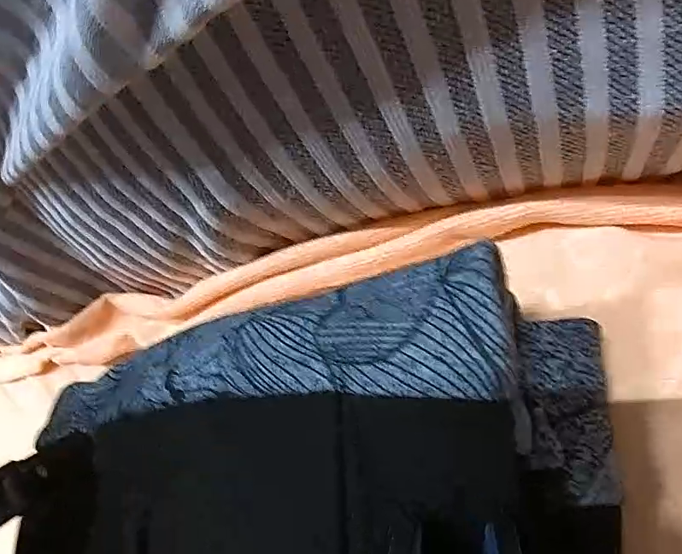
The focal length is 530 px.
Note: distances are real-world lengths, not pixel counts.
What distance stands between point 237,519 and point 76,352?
8.20 inches

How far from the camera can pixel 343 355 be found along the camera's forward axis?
136 mm

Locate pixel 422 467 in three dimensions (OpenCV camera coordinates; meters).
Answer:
(0.018, 0.043, 0.113)

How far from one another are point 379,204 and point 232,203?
1.90 inches

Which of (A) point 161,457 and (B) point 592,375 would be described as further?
(A) point 161,457

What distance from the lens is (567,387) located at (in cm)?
12.9

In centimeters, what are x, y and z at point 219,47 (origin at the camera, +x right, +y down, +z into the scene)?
(-3.0, -5.5, 11.4)

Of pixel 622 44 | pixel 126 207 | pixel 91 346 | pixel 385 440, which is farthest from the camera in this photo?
pixel 91 346

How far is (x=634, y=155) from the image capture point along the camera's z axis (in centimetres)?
11.8

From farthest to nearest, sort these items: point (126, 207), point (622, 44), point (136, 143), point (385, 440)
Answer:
point (126, 207)
point (136, 143)
point (385, 440)
point (622, 44)

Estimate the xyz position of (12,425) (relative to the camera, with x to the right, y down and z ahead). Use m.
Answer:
(-0.254, 0.091, 0.331)

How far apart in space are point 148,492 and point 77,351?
16.4 centimetres

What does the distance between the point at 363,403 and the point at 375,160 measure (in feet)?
0.217

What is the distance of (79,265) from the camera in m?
0.238

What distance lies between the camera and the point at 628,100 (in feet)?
0.333

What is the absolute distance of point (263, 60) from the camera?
0.117m

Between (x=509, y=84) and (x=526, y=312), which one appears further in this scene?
(x=526, y=312)

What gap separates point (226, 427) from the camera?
15.5 centimetres

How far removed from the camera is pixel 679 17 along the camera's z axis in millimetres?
79

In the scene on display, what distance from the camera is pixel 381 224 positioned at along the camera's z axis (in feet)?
0.591

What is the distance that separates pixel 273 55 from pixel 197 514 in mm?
130

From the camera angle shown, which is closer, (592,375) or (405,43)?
(405,43)

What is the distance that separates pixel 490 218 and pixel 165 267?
0.141m
